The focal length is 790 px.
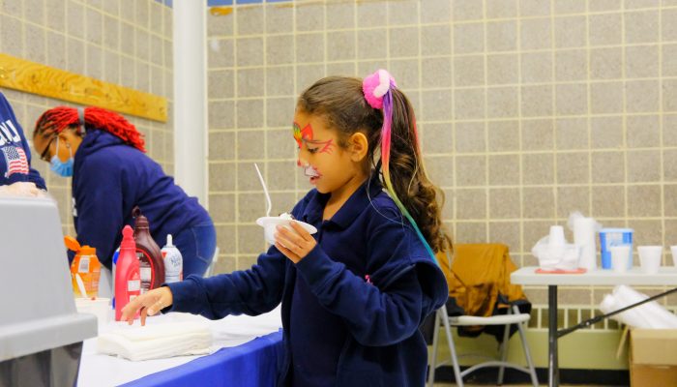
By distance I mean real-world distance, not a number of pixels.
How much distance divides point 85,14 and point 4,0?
0.62 meters

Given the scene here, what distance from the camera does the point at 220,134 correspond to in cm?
498

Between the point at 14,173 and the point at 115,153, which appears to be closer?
the point at 14,173

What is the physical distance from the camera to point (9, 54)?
339 cm

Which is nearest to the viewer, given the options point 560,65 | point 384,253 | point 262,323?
point 384,253

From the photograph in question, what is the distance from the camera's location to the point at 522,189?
457cm

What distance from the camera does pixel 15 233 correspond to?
0.79m

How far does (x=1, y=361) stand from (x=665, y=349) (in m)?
3.35

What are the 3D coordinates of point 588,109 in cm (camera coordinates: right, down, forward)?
(142, -47, 450)

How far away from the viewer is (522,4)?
457cm

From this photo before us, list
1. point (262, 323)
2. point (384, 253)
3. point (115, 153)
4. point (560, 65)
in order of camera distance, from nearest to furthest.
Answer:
point (384, 253) → point (262, 323) → point (115, 153) → point (560, 65)

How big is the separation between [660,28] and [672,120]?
1.69ft

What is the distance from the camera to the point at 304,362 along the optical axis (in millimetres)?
1471

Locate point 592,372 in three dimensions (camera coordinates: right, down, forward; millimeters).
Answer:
(1428, 1004, 4461)

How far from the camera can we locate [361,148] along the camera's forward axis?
59.1 inches

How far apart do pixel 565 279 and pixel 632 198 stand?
1482mm

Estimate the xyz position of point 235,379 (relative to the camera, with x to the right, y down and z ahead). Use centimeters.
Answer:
(-19, 34, 147)

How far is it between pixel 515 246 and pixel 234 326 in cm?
302

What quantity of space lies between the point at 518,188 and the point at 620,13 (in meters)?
1.13

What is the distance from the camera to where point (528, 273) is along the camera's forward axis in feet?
10.9

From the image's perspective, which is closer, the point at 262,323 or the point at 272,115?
the point at 262,323

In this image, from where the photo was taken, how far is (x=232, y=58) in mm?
4969

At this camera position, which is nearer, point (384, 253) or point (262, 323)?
point (384, 253)
